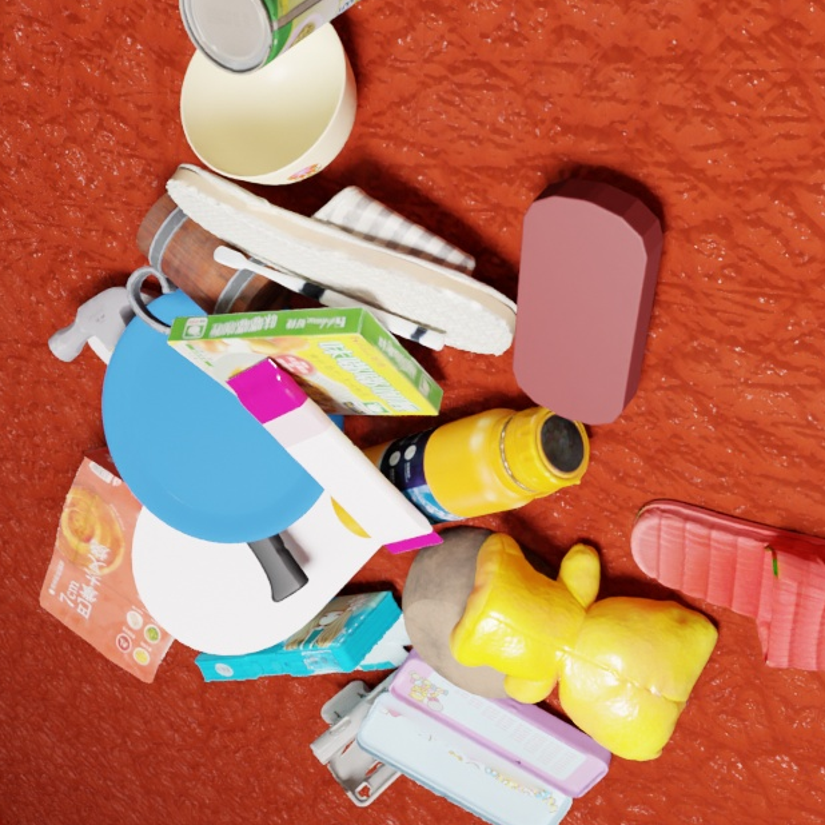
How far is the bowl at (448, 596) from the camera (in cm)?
106.1
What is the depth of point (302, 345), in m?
0.908
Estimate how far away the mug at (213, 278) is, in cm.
96.6
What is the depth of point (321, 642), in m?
1.187
